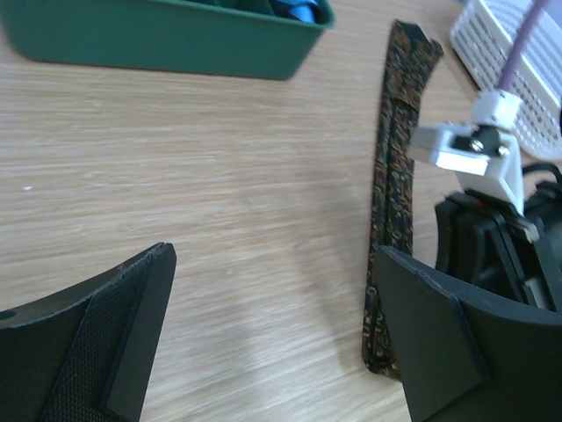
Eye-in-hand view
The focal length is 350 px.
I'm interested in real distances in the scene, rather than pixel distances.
Judging from the image, how far is the spot at pixel (x=496, y=152) from the spot at pixel (x=29, y=155)? Tell me briefly.
Roughly 32.6 centimeters in a straight line.
How far off is the spot at pixel (x=46, y=376) from whoever took this picture? Tell me briefly.
Depth: 6.8 centimeters.
Tell me the distance between the camera and the spot at pixel (x=223, y=166). Tell me briefly.
About 32.5 centimeters from the camera.
Which of the spot at pixel (x=415, y=262) or the spot at pixel (x=496, y=152) is the shorter distance from the camera? Tell me briefly.
It looks like the spot at pixel (x=415, y=262) is nearer.
